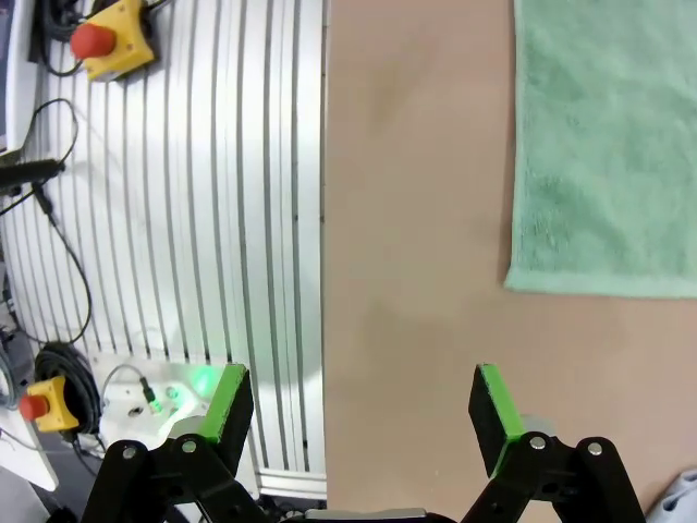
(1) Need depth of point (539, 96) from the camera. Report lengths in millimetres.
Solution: ~239 millimetres.
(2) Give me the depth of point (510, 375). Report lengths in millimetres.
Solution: ~298 millimetres.
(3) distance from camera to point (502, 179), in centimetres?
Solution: ~25.7 centimetres.
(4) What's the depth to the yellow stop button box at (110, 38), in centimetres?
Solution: ~29.9 centimetres.
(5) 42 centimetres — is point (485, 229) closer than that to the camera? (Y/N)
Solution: Y.
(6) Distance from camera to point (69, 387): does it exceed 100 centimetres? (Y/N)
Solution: N.
